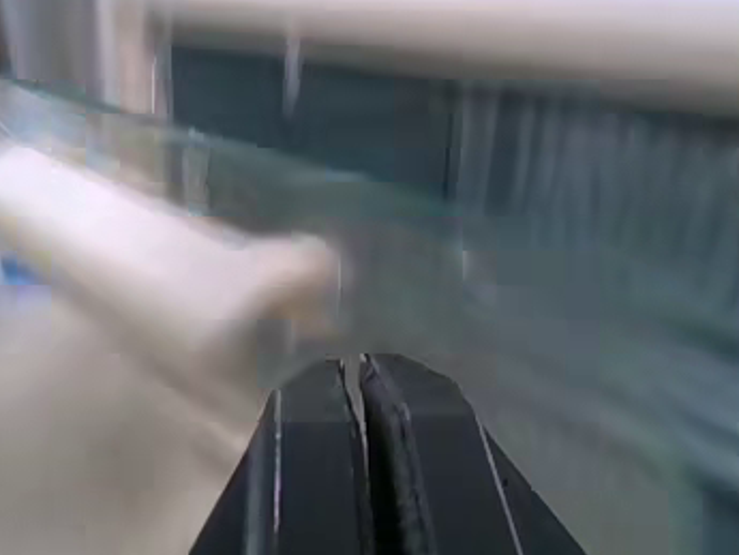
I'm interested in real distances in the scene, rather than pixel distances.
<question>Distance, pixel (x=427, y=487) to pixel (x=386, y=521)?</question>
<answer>0.5 centimeters</answer>
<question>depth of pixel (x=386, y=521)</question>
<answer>7.0 centimeters</answer>
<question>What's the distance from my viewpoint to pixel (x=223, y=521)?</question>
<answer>6.6 centimeters</answer>
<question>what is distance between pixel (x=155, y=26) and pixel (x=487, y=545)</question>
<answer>29.1 centimeters</answer>
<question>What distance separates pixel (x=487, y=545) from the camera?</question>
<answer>6.4 centimeters</answer>
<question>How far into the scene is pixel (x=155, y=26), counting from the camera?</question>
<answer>31.7 centimeters</answer>
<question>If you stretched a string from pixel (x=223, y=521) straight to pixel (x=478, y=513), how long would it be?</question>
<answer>2.0 centimeters</answer>
